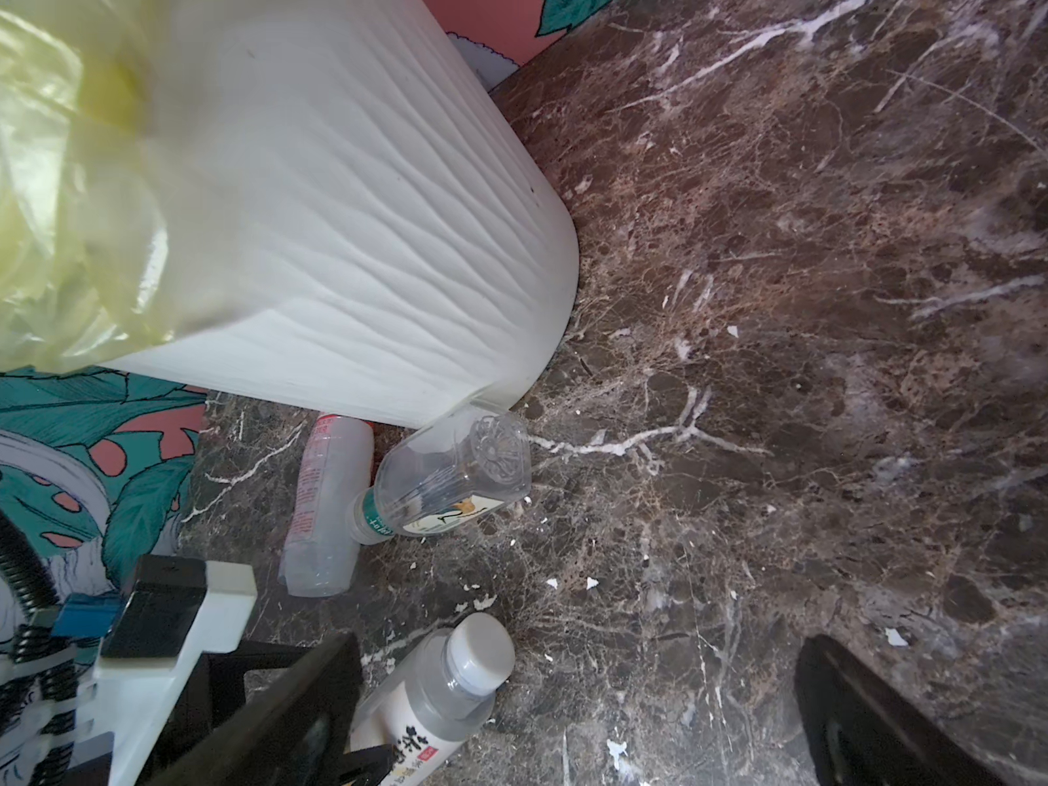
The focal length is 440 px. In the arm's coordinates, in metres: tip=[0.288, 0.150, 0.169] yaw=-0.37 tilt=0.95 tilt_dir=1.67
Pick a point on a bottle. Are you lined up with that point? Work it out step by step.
Bottle: pixel (430, 705)
Spot straight below the gripper: (747, 612)
Error right in the picture ≈ -0.153 m
Error up in the picture ≈ -0.045 m
Picture right, in the arm's axes = (cos(yaw), sin(yaw)) = (cos(-0.37), sin(-0.37)) = (0.932, -0.362)
Picture up, in the arm's axes = (-sin(yaw), cos(yaw)) = (0.362, 0.932)
Move = error right × picture right + error up × picture up = -0.153 × (0.932, -0.362) + (-0.045) × (0.362, 0.932) = (-0.159, 0.013) m
Goal = tip + move = (0.288, 0.150) + (-0.159, 0.013) = (0.129, 0.163) m
Distance to move = √((-0.159)² + 0.013²) = 0.160 m
Lined up (within 0.02 m)? 0.160 ≥ 0.02, so no
